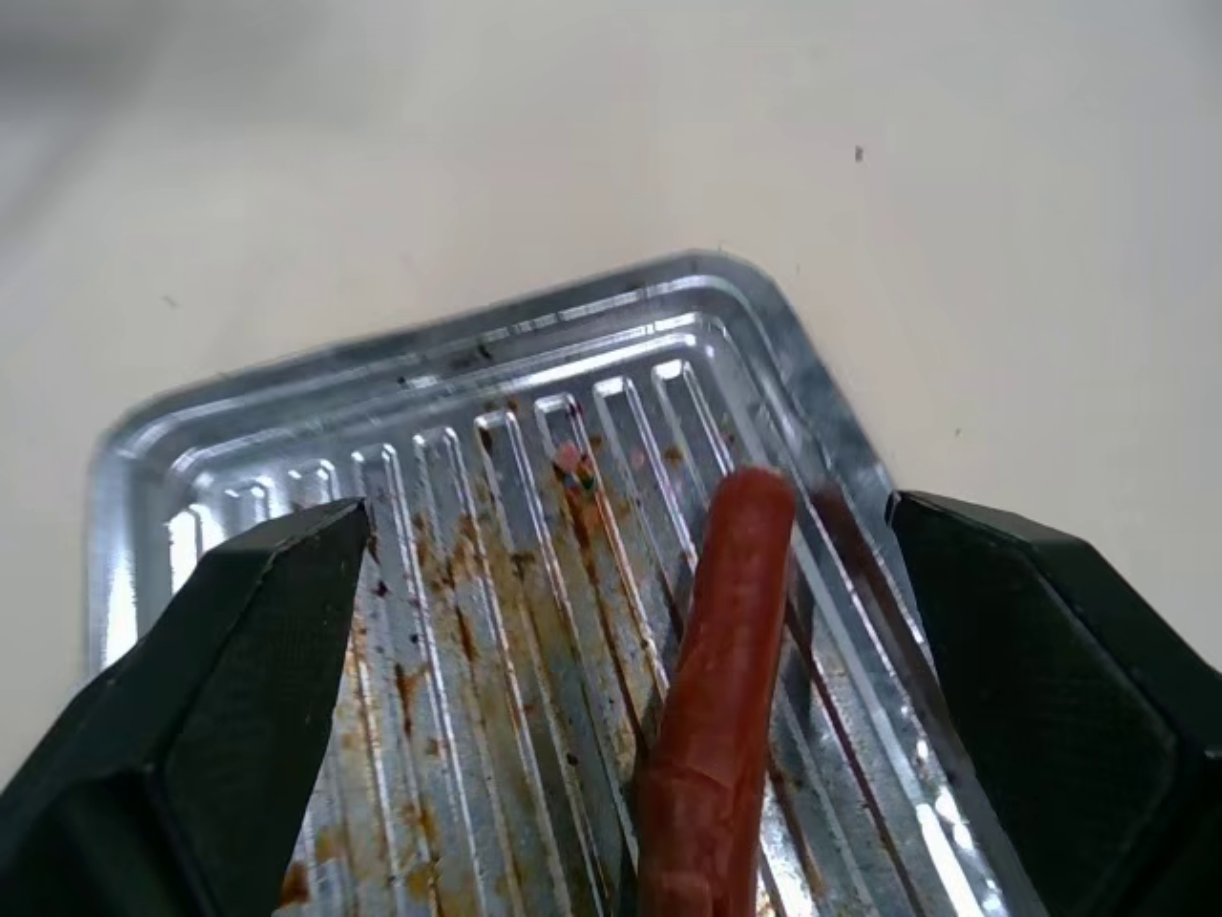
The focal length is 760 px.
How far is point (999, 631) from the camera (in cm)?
7.6
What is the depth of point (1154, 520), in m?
0.148
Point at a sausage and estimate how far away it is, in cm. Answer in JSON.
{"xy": [715, 669], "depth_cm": 12.3}
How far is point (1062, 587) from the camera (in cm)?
6.8
